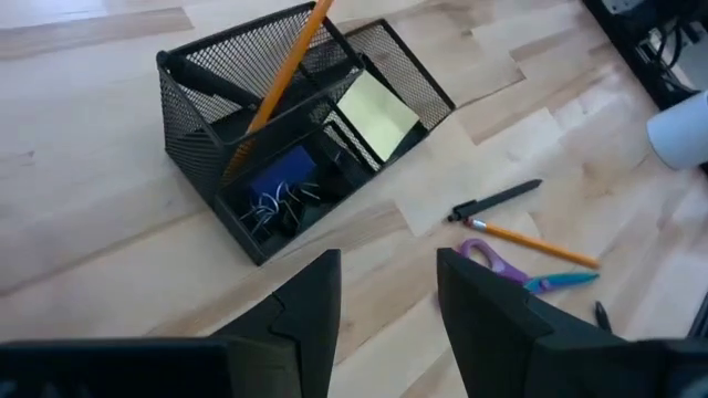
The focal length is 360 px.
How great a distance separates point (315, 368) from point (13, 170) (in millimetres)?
245

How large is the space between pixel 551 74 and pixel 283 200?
0.44 meters

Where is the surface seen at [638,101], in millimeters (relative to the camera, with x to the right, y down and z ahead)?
(453, -162, 569)

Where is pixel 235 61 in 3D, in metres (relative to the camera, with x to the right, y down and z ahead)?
(-0.070, -0.081, 0.205)

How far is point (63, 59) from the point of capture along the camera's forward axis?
0.791 ft

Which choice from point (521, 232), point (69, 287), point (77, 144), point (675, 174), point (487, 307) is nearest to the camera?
point (487, 307)

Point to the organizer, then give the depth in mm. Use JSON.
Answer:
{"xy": [290, 132], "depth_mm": 239}

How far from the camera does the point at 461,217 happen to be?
329 millimetres

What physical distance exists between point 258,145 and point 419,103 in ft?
0.56

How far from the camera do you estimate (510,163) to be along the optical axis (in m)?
0.39

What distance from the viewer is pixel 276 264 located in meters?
0.25

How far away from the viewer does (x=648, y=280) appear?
0.42m

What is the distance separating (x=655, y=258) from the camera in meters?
0.44

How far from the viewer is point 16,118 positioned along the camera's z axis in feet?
0.72

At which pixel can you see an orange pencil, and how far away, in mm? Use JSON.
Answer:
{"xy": [285, 67], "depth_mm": 219}

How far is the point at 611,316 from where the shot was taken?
0.38m

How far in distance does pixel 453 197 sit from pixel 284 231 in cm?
17.1

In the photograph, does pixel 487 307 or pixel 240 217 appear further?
pixel 240 217
